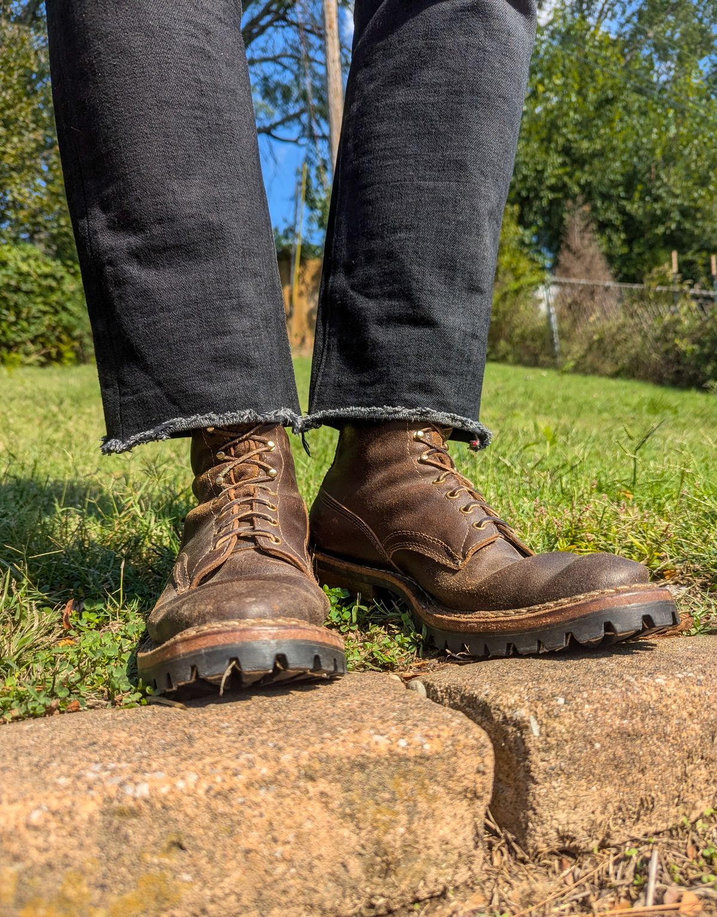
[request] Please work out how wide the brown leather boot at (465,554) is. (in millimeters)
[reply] It's about 110mm across.
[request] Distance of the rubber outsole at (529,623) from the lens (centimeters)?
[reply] It's 77.8cm away.
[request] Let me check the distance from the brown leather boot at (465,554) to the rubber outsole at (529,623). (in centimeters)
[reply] Roughly 7.7cm.
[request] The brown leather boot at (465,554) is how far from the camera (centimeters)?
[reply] The camera is 82.6cm from the brown leather boot at (465,554).
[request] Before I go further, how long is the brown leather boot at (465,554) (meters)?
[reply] I'd say 0.287m.
